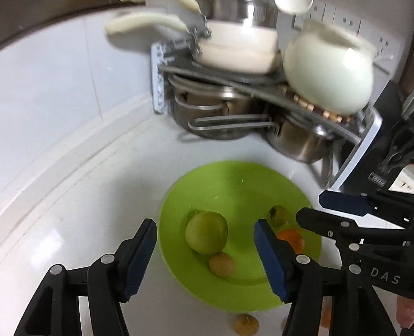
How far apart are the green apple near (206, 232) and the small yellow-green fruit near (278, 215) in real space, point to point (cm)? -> 10 cm
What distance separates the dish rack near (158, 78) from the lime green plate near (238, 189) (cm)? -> 26 cm
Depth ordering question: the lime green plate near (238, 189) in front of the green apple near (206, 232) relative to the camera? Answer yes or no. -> no
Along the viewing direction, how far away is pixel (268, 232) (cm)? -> 10 cm
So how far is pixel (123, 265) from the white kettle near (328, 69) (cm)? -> 28 cm
